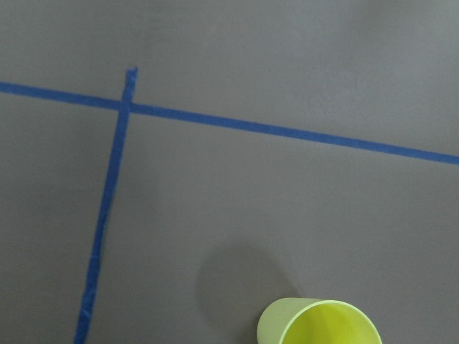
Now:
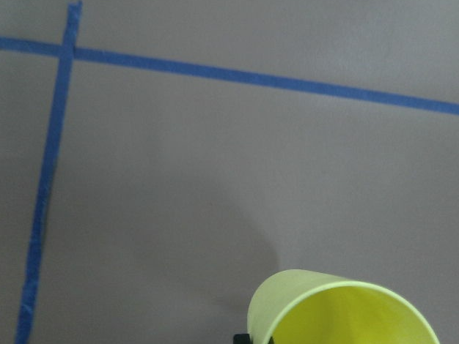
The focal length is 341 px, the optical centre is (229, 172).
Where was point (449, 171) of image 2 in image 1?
[420, 204]
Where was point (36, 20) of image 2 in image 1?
[100, 80]
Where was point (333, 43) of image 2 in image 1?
[331, 102]
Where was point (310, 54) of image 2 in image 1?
[313, 111]
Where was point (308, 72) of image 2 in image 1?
[312, 125]
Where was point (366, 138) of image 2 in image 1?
[357, 178]
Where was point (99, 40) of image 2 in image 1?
[150, 98]
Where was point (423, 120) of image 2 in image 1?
[400, 163]
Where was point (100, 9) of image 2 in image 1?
[151, 73]
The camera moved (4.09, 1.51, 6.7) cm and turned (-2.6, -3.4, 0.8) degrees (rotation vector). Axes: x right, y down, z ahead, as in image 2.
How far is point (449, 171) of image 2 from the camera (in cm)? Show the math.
Match in image 1: (420, 204)
Lens distortion: small
Corrected for the turn = (420, 204) rotated by (2.6, 3.4, -0.8) degrees = (447, 186)
Shift in y = 186 - 171 = 15 px
Pixels from centre = 186 - 172 = 14 px
Depth = (focal length · move down - pixels from centre · move ahead) / shift = (341 · 1.51 - 14 · 6.7) / 15 = (514.91 - 93.8) / 15 = 421.11 / 15 = 28.1 cm
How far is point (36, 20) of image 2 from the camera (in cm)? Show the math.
Match in image 1: (100, 80)
Lens distortion: small
Corrected for the turn = (100, 80) rotated by (2.6, 3.4, -0.8) degrees = (120, 67)
Shift in x = 120 - 36 = 84 px
Pixels from centre = 120 - 229 = -109 px
Depth = (focal length · move right - pixels from centre · move ahead) / shift = (341 · 4.09 - (-109) · 6.7) / 84 = (1394.69 - (-730.3)) / 84 = 2124.99 / 84 = 25.3 cm
